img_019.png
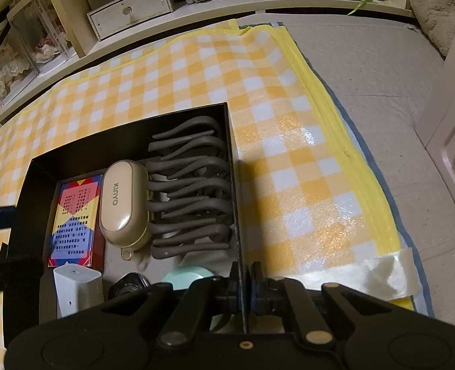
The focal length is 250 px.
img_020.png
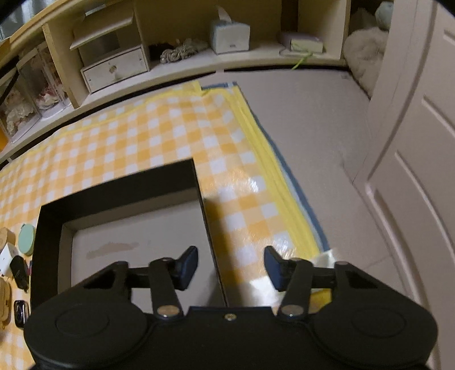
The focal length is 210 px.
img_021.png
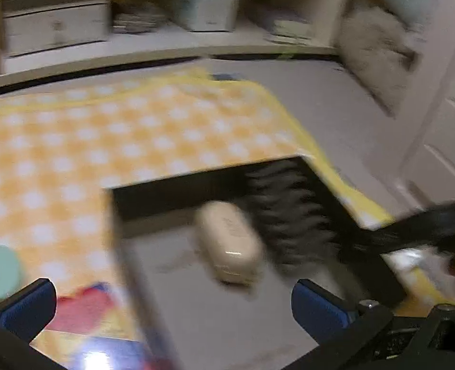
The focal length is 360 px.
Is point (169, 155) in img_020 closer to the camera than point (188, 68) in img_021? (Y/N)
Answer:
Y
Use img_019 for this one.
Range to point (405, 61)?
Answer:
29.0 centimeters
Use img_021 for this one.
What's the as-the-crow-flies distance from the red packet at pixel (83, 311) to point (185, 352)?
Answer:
8.5 centimeters
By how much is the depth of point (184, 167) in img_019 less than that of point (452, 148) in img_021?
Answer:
23.8 centimeters
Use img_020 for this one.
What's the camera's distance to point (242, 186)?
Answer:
24.8 centimeters
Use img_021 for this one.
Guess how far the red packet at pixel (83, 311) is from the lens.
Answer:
23.9 centimeters
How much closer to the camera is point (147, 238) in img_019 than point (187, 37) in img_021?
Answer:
45.3 centimeters
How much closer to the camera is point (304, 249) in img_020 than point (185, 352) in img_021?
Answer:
6.5 centimeters
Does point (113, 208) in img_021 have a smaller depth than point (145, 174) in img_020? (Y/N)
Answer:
N
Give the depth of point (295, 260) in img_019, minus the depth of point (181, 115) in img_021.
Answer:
-28.4 centimeters
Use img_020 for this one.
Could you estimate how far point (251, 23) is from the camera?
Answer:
53.4 centimeters
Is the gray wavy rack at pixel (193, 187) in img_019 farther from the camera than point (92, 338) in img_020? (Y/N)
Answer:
Y
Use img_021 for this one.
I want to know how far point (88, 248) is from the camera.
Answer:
29.6 centimeters
